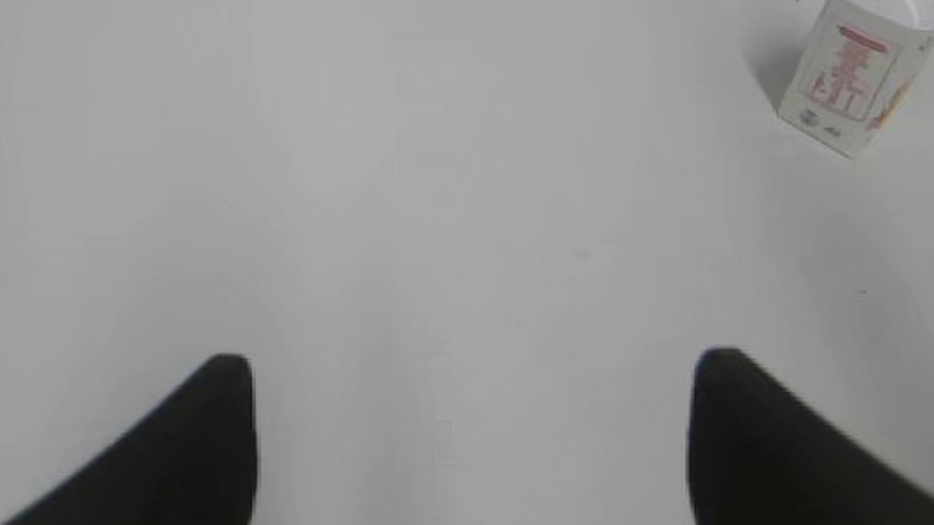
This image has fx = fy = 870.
sideways offset the bottle near (886, 11) vs gripper
(Unit: centimeters) Digits only. Positive means right.
Answer: 19.7
Forward gap along the approach axis between gripper tips and the bottle near (886, 11)? (Unit: centimeters) Digits only.
Answer: 31.0
